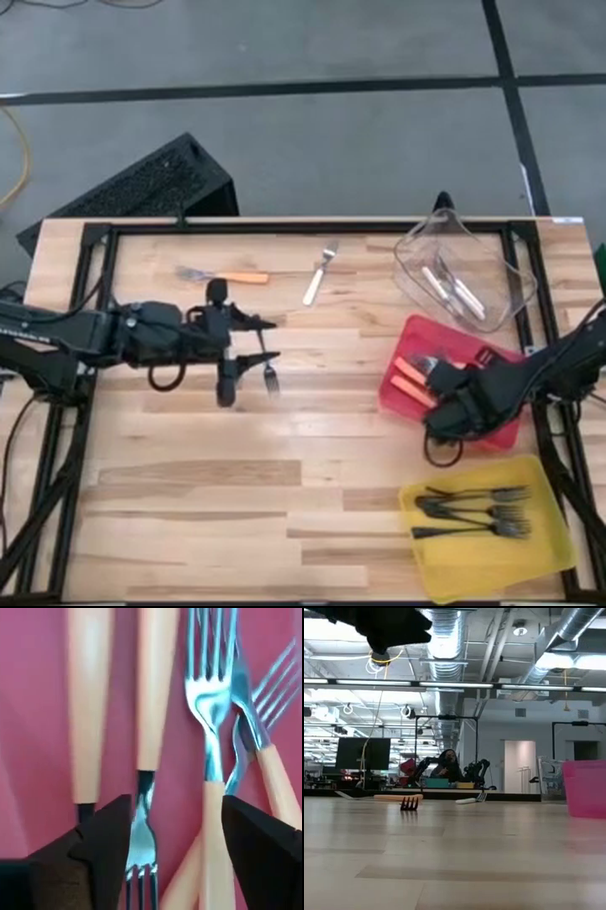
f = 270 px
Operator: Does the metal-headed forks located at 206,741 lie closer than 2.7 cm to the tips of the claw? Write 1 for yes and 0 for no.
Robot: 0
